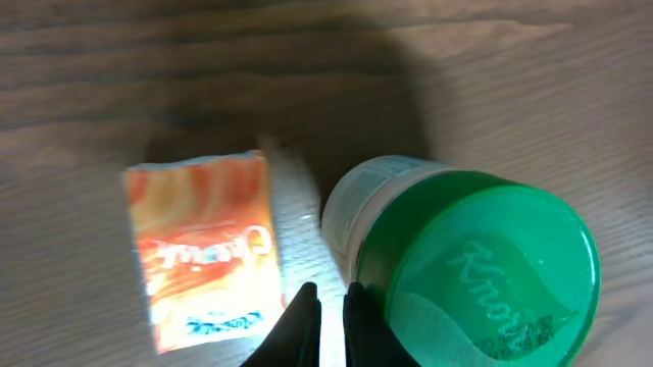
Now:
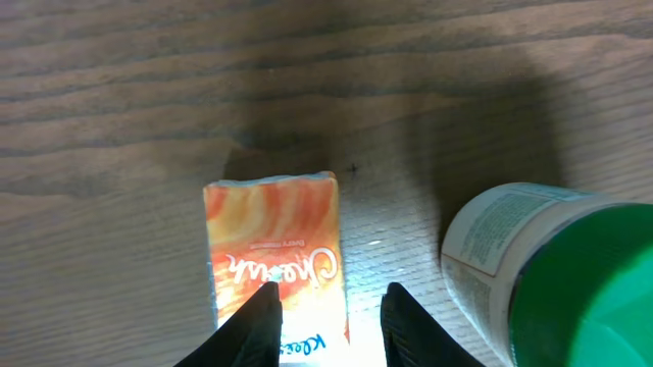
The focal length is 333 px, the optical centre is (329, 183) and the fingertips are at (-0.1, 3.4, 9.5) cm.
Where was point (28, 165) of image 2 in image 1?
out of view
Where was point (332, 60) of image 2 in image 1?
[257, 36]
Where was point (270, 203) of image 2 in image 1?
[198, 184]
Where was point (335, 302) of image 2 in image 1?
[269, 277]
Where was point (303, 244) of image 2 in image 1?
[235, 223]
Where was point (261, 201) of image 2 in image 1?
[188, 183]
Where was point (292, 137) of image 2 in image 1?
[218, 115]
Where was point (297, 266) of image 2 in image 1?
[230, 245]
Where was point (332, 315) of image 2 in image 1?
[266, 290]
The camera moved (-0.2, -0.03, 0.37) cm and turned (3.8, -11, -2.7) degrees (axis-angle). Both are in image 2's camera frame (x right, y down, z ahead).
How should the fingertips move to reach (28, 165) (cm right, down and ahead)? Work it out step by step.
Same point in image 1: out of view, so can't triangulate
Depth ≈ 14.9 cm
Right of the camera ≈ -13.7 cm
Down from the camera ≈ -0.8 cm
From the fingertips = (right, down, depth) - fingertips = (-13.7, -0.8, 14.9) - (-0.1, 3.4, 9.5) = (-13.6, -4.2, 5.4) cm
Between the fingers? no
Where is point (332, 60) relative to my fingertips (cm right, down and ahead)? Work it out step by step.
Same point in image 1: (257, 36)
Lens distortion: small
Corrected for the turn = (257, 36) rotated by (-3.8, 11, 2.7) degrees = (329, 63)
Disparity in x = 329 - 332 = -3 px, too small to triangulate
Depth ≈ 14.4 cm
Right of the camera = (x - centre x) × depth / focal length = (332 - 329) × 14.4 / 333 = 0.1 cm
Down from the camera = (y - centre y) × depth / focal length = (60 - 183) × 14.4 / 333 = -5.3 cm
From the fingertips = (right, down, depth) - fingertips = (0.1, -5.3, 14.4) - (-0.1, 3.4, 9.5) = (0.2, -8.7, 4.9) cm
Between the fingers? no
